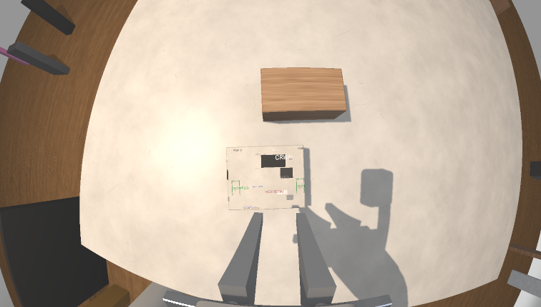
Given 50 cm, is pixel (x=142, y=59) nearer the camera than that?
A) No B) Yes
B
Judge whether pixel (x=122, y=77) lies more than 60 cm away from the camera.
A) No B) Yes
A
what is distance of the block seen at (x=302, y=93) to the camera
A) 20.6 cm B) 13.5 cm C) 8.8 cm
A
Could you estimate how far the box seen at (x=265, y=177) is from the camera?
A) 12.5 cm B) 39.4 cm C) 7.1 cm D) 22.2 cm
D
What's the additional depth of pixel (x=459, y=112) compared with pixel (x=265, y=92)?
A) 10.8 cm B) 5.2 cm
B
Check: pixel (x=340, y=235) nearer than 50 cm to camera?
A) Yes B) No
A
How far does pixel (x=175, y=82) lie from the point of view of this shot?
A) 14.0 cm B) 25.4 cm
B
What's the camera's distance to pixel (x=320, y=143)?
A) 79.5 cm B) 14.2 cm C) 44.7 cm D) 25.2 cm
D
